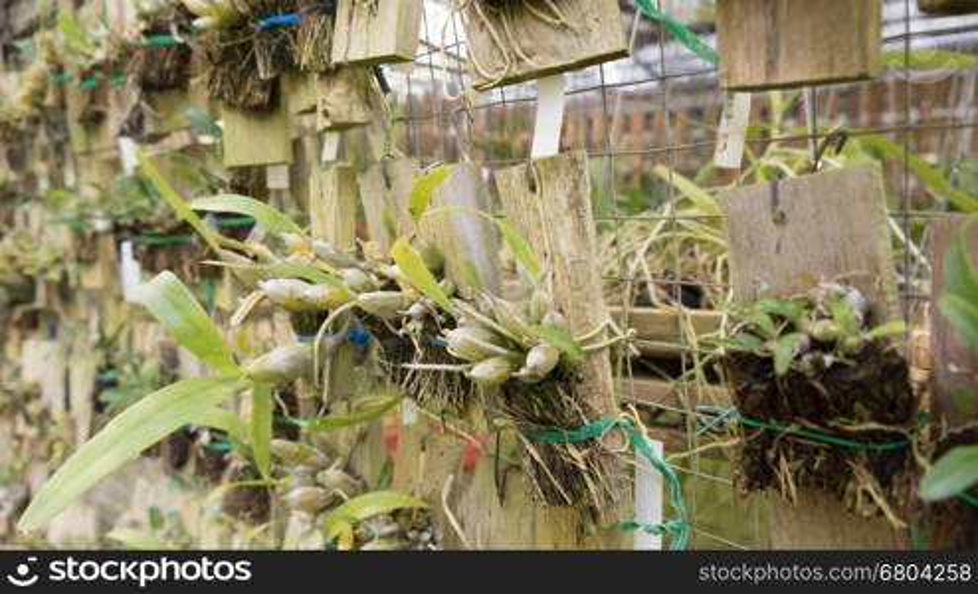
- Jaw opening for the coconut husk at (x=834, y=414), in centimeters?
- 10.2 cm
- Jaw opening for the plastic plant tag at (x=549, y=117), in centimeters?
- 1.8 cm
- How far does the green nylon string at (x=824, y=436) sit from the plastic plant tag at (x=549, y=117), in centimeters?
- 28.2 cm
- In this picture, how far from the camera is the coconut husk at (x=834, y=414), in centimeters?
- 52.2 cm
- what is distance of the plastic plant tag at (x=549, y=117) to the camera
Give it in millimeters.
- 653 mm
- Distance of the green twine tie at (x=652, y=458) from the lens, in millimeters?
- 640 mm
